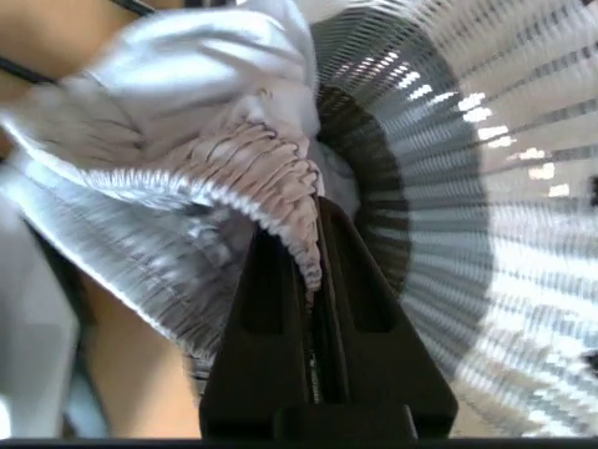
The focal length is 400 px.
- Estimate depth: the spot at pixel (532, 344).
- approx. 0.381 m
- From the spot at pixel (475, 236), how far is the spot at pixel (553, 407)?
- approx. 0.177 m
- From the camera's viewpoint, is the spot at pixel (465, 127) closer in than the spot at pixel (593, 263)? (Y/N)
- N
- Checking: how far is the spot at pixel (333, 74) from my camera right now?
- approx. 0.490 m
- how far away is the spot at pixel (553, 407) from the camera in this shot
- approx. 0.348 m
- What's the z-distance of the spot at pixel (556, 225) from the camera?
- approx. 0.355 m
